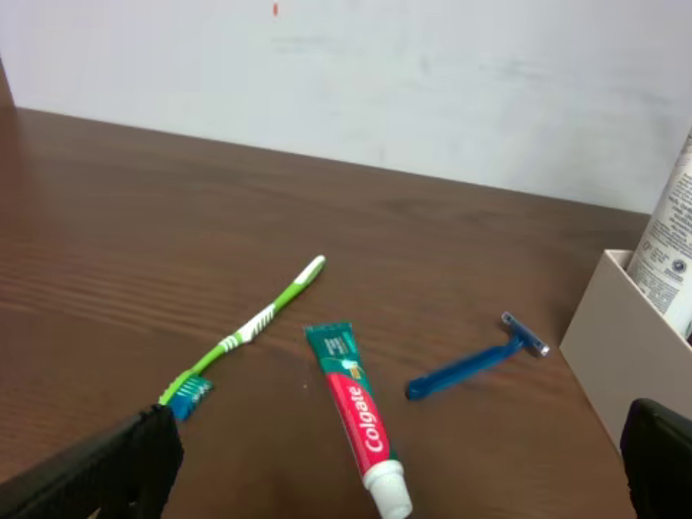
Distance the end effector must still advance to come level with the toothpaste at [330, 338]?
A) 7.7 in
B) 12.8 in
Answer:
A) 7.7 in
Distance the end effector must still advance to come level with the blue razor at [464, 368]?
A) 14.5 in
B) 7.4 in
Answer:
B) 7.4 in
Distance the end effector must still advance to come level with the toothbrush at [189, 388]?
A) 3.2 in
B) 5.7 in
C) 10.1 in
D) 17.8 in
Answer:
B) 5.7 in
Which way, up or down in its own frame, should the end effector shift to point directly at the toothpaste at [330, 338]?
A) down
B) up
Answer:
A) down
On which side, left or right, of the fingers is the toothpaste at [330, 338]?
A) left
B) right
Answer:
A) left
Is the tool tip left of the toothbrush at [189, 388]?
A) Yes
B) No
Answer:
B) No
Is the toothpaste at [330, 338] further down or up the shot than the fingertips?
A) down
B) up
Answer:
B) up
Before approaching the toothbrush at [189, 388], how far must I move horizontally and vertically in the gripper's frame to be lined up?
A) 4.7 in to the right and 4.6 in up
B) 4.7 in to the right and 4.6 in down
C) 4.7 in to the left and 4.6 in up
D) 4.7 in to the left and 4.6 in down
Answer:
D) 4.7 in to the left and 4.6 in down
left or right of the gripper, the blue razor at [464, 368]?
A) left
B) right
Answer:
B) right
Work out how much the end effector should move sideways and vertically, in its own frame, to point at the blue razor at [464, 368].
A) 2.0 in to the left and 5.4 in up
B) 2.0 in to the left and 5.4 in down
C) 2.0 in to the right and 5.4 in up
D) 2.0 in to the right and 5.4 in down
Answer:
D) 2.0 in to the right and 5.4 in down
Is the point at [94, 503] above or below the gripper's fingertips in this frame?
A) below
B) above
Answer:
A) below
